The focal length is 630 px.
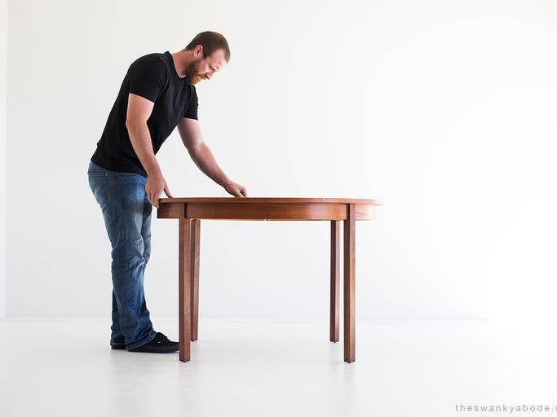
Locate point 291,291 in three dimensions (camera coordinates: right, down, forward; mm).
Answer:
(77, 490, 3764)

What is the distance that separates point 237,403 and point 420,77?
2.56 m

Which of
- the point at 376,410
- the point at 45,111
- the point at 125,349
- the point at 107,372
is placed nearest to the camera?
the point at 376,410

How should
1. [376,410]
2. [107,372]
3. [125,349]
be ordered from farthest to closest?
[125,349], [107,372], [376,410]

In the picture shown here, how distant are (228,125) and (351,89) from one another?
769 mm

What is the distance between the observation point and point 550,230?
380 centimetres

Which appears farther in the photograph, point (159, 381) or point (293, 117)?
point (293, 117)

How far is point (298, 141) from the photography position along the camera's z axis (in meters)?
3.79

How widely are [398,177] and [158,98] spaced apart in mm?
1720

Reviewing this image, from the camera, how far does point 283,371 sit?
234 cm

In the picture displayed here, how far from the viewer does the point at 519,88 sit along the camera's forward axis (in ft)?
12.6

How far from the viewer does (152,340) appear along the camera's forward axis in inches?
105

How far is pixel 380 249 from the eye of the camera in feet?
12.4

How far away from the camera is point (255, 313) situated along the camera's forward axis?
375 centimetres

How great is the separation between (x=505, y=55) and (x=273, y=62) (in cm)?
139

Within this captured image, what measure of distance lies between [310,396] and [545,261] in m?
2.36

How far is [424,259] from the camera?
378cm

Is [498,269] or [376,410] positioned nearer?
[376,410]

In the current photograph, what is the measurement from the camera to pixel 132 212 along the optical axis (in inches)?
102

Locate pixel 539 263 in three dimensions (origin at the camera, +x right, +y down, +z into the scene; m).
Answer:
(1.55, 0.33, 3.80)

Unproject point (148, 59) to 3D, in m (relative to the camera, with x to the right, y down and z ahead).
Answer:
(-0.51, -0.59, 2.49)

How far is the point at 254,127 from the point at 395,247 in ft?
3.60

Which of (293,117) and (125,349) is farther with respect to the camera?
(293,117)
